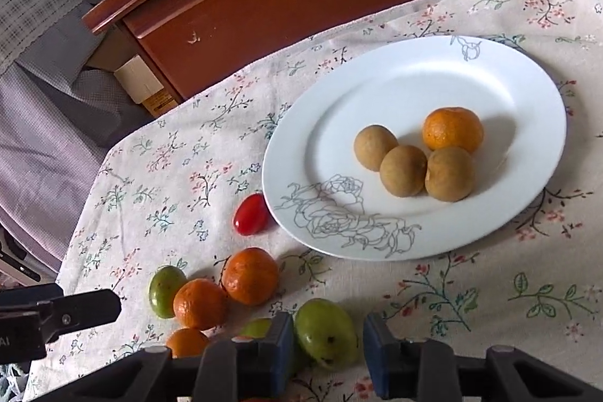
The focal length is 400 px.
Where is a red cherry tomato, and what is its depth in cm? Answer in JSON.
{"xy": [250, 218], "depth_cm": 25.8}
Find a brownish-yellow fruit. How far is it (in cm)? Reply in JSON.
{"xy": [449, 179], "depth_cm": 19.4}
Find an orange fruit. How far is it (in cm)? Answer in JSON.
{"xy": [250, 273], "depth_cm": 21.6}
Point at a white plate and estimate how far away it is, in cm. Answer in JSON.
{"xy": [324, 199], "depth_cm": 24.6}
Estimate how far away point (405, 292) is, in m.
0.191
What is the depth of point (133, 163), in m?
0.423
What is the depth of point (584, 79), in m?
0.220
